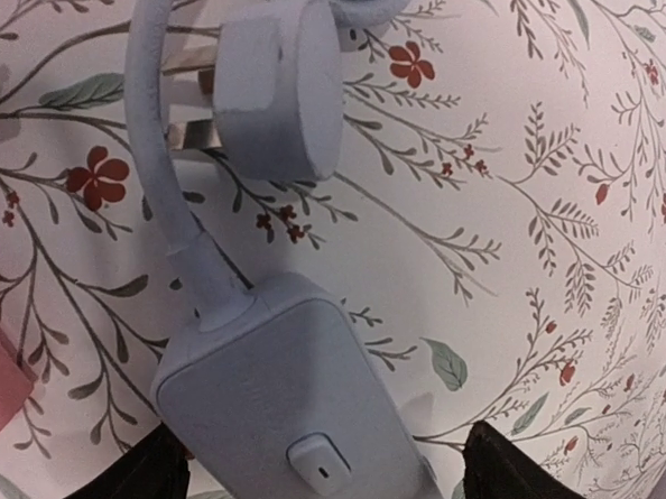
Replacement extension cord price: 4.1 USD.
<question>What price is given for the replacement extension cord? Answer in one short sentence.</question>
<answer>The replacement extension cord costs 4.1 USD.</answer>
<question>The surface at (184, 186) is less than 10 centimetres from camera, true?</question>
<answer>yes</answer>
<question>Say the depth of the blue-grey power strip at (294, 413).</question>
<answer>7.3 centimetres</answer>
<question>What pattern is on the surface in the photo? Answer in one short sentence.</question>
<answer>It has a floral pattern of leafy stems and small red flowers on a pale background.</answer>
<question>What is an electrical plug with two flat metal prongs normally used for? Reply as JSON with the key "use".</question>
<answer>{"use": "connecting a device or cord to a wall outlet for electricity"}</answer>
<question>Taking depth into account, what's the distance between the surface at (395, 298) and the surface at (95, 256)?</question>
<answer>8.1 centimetres</answer>
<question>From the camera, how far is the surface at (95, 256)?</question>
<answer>8.0 centimetres</answer>
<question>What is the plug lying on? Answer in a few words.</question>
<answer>The flower-patterned surface.</answer>
